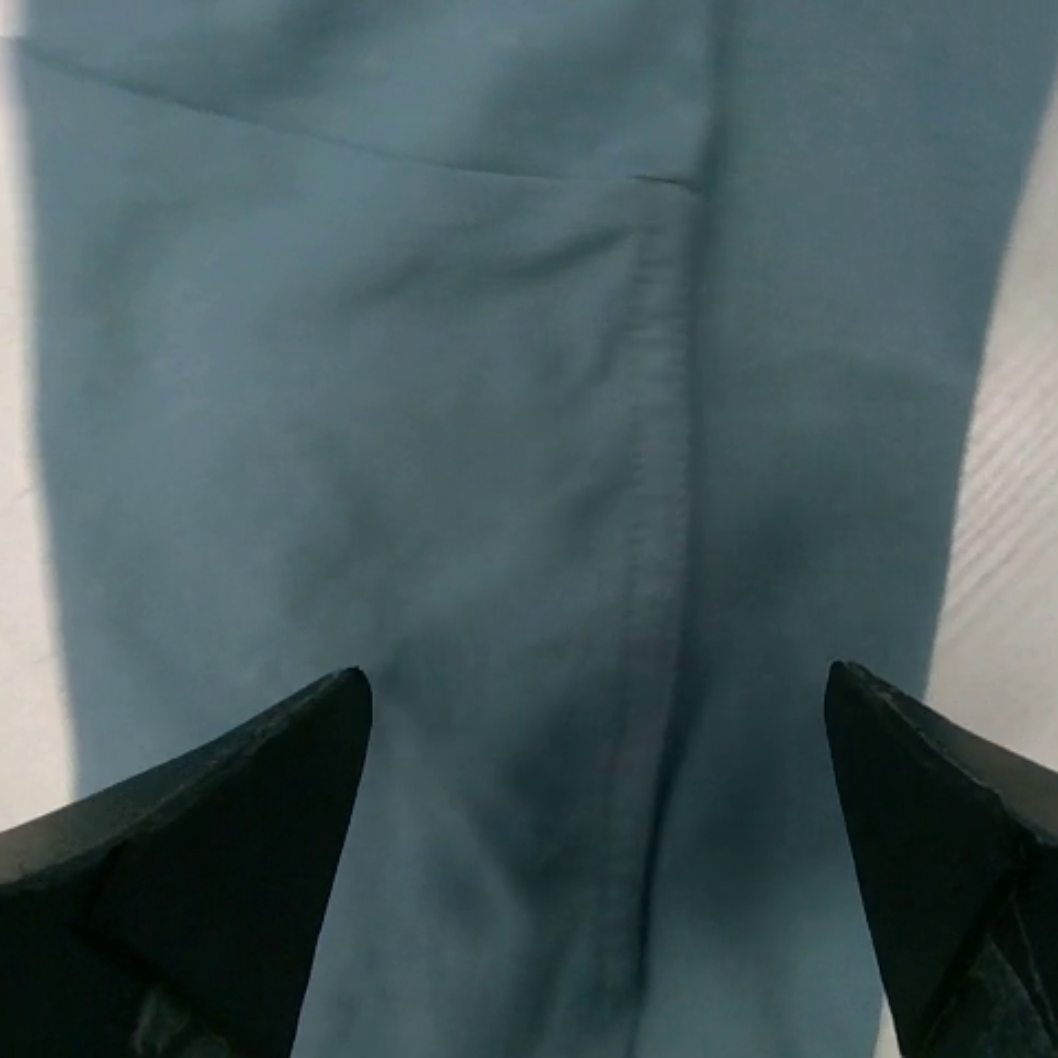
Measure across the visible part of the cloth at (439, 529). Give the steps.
Real span ~ 19.6 cm
Edge pixels: (51, 529), (948, 529)
Span in the image = 948 - 51 = 897 px
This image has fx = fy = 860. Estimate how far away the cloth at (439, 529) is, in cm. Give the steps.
Distance = focal length * real span / span in the image = 860 * 19.6 / 897 = 18.8 cm
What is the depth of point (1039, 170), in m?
0.16
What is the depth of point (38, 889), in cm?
6.5
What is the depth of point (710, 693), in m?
0.18
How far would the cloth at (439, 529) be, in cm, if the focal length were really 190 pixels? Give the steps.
Distance = focal length * real span / span in the image = 190 * 19.6 / 897 = 4.2 cm
